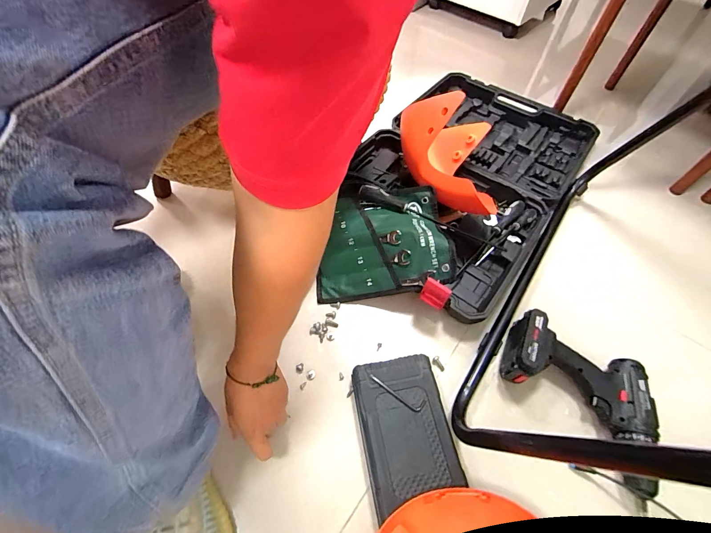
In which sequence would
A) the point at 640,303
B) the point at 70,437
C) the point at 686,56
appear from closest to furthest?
the point at 70,437 → the point at 640,303 → the point at 686,56

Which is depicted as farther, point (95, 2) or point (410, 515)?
point (410, 515)

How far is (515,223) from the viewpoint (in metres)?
0.668

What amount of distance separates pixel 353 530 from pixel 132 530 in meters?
0.250

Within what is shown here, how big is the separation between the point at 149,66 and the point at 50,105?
62mm

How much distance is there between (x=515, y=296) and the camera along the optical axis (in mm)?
600

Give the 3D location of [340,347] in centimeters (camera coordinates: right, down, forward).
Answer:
(-2.5, 13.2, 56.9)

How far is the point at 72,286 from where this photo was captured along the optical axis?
0.160 metres

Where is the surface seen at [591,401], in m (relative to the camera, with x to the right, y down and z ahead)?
(0.339, 0.193, 0.499)

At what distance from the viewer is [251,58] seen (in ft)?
0.534

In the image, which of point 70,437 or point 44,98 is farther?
point 70,437

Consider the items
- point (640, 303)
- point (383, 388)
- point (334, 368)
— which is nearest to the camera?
point (383, 388)

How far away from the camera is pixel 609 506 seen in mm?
460

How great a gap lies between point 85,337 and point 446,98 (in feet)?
2.074

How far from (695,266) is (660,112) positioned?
4.604 ft

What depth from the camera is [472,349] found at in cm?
56.4

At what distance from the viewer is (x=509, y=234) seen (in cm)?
67.7

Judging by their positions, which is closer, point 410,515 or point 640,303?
point 410,515

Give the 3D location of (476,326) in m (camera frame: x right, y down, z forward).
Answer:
(0.202, 0.100, 0.581)

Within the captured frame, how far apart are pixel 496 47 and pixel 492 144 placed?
2.994 ft

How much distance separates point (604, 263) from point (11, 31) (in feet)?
3.285

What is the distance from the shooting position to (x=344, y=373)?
1.787ft

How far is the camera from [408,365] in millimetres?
518
